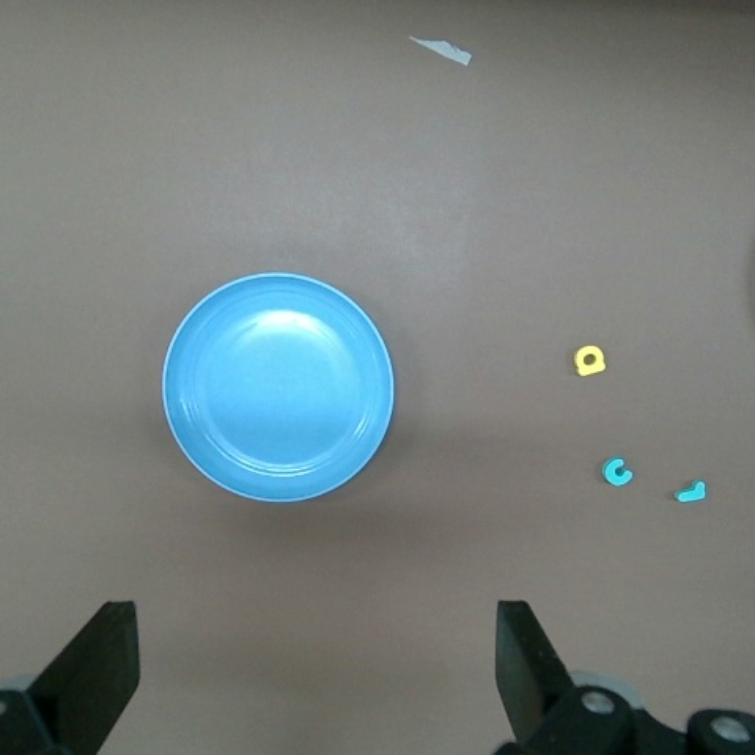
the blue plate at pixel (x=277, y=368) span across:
19.7 cm
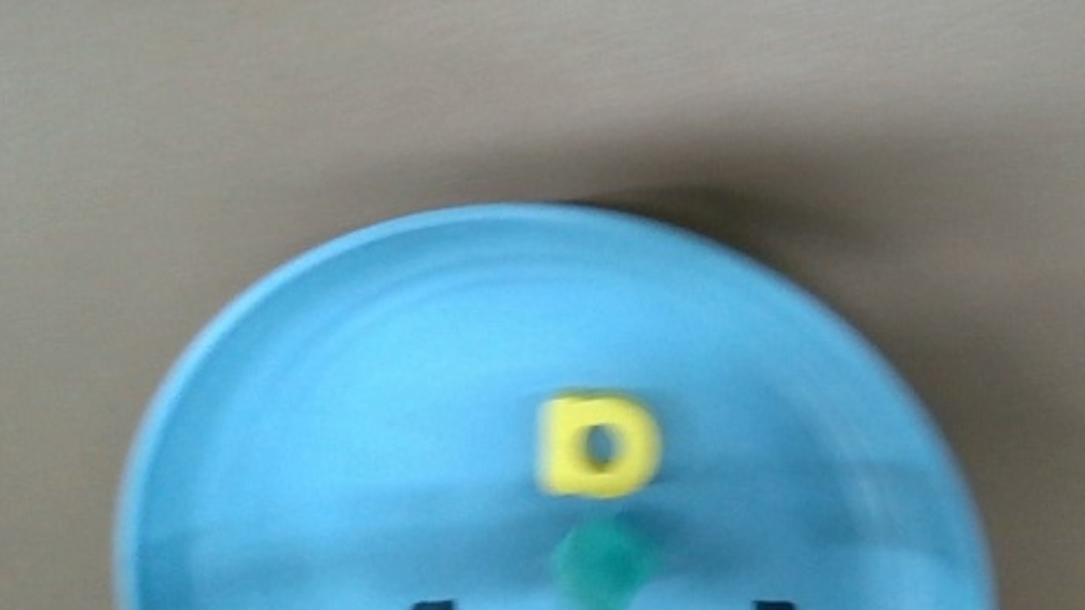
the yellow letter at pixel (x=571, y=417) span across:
2.7 cm
